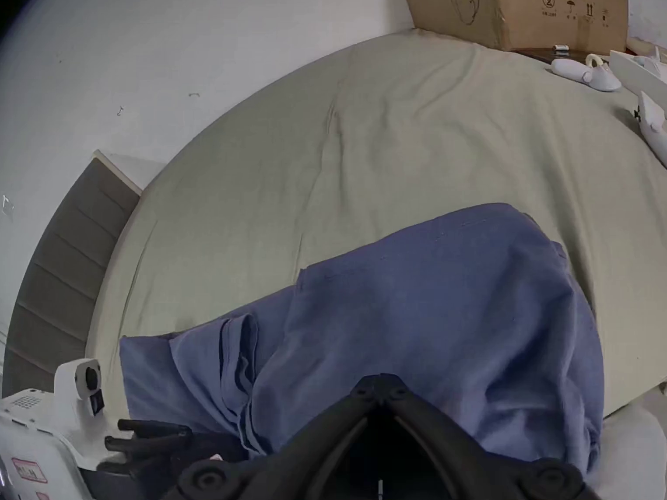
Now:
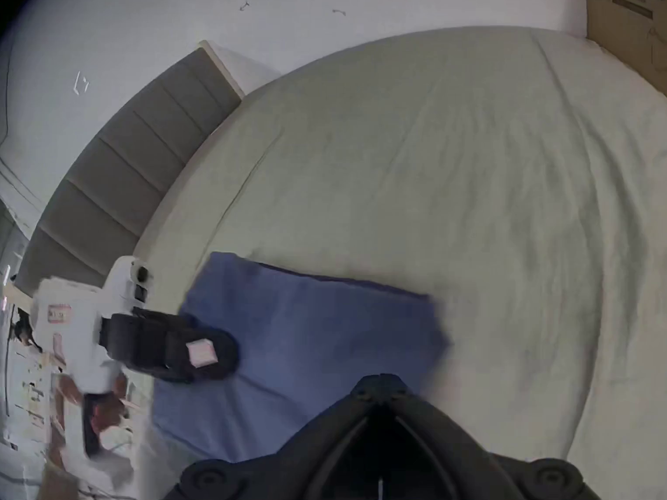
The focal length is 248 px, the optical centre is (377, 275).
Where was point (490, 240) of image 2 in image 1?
[230, 266]
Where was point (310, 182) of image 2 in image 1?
[161, 264]
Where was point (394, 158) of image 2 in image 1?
[198, 228]
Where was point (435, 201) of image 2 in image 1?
[210, 252]
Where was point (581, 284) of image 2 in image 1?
[283, 271]
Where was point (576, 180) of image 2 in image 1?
[302, 183]
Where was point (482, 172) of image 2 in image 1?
[238, 215]
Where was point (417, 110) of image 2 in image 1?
[221, 178]
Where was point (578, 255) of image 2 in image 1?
[284, 248]
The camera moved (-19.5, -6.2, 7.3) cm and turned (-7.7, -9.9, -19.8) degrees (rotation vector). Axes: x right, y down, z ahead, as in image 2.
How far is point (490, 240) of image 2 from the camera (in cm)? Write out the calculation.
In image 1: (230, 266)
Lens distortion: too large to triangulate
Depth ≈ 19.1 cm
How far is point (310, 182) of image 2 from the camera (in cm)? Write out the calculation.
In image 1: (161, 264)
Lens distortion: too large to triangulate
Depth ≈ 30.0 cm
